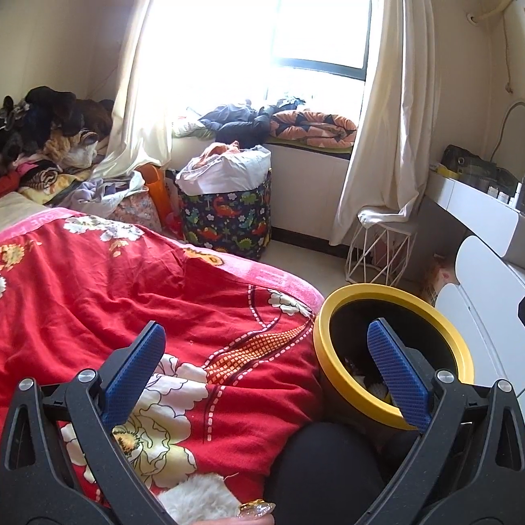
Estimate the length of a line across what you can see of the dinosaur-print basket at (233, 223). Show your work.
Actual span: about 50.2 cm
Opposite edges: (181, 214), (269, 214)
Apparent span = 269 - 181 = 88 px
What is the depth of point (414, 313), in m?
0.388
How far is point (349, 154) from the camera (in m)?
1.337
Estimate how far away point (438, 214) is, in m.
1.212
